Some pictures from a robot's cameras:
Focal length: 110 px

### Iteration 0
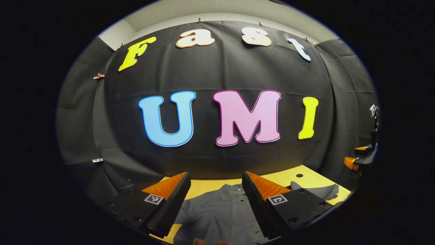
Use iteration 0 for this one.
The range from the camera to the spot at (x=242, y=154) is 22.0 in.

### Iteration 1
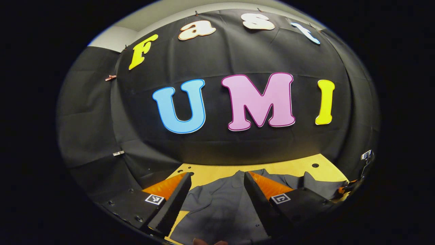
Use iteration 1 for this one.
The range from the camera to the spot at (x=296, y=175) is 17.3 in.
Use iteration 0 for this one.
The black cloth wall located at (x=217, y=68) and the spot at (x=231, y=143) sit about 17.0 in from each other.
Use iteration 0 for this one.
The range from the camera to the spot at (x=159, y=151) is 21.7 in.
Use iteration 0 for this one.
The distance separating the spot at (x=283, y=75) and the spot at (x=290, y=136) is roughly 15.5 in.
